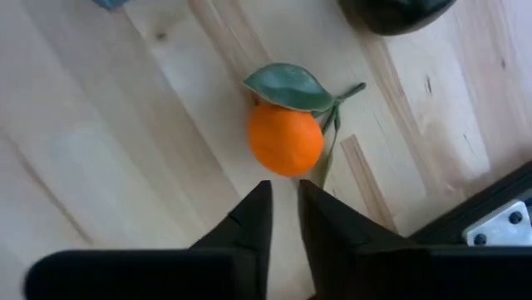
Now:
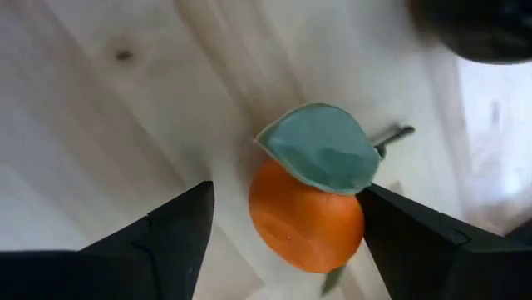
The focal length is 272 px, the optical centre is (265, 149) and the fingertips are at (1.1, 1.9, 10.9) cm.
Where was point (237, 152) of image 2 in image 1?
[232, 103]
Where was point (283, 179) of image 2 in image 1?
[265, 109]
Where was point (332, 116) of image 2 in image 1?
[292, 69]
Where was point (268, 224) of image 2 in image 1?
[261, 145]
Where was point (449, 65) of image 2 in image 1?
[380, 46]
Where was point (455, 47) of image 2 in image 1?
[376, 25]
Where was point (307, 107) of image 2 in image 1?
[275, 65]
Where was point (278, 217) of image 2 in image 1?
[266, 136]
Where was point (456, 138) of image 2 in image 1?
[399, 103]
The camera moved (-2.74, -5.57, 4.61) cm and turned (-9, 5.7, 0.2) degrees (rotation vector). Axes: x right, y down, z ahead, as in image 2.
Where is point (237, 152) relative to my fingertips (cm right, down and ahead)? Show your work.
In image 1: (232, 103)
Lens distortion: small
Corrected for the turn = (232, 103) rotated by (9, -5.7, -0.2) degrees = (202, 56)
Parallax in y = 56 − 152 = -96 px
Pixels from centre = 56 − 149 = -93 px
Depth = (focal length × move down − pixels from centre × move ahead) / parallax = (272 × (-5.57) − (-93) × 4.61) / (-96) = (-1515.04 − (-428.73)) / (-96) = -1086.31 / (-96) = 11.3 cm
Right of the camera = (x − centre x) × depth / focal length = (237 − 265) × 11.3 / 272 = -1.2 cm
Down from the camera = (y − centre y) × depth / focal length = (152 − 149) × 11.3 / 272 = 0.1 cm
Offset = (right, down, depth) − fingertips = (-1.2, 0.1, 11.3) − (1.1, 1.9, 10.9) = (-2.3, -1.8, 0.4) cm
If I closed now, would that point be between the fingertips? maybe
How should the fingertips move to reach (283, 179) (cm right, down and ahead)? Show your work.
In image 1: (265, 109)
Lens distortion: small
Corrected for the turn = (265, 109) rotated by (9, -5.7, -0.2) degrees = (237, 64)
Parallax in y = 64 − 179 = -115 px
Pixels from centre = 64 − 149 = -85 px
Depth = (focal length × move down − pixels from centre × move ahead) / parallax = (272 × (-5.57) − (-85) × 4.61) / (-115) = (-1515.04 − (-391.85)) / (-115) = -1123.19 / (-115) = 9.8 cm
Right of the camera = (x − centre x) × depth / focal length = (283 − 265) × 9.8 / 272 = 0.6 cm
Down from the camera = (y − centre y) × depth / focal length = (179 − 149) × 9.8 / 272 = 1.1 cm
Offset = (right, down, depth) − fingertips = (0.6, 1.1, 9.8) − (1.1, 1.9, 10.9) = (-0.5, -0.8, -1.1) cm
If I closed now, would that point be between the fingertips? maybe
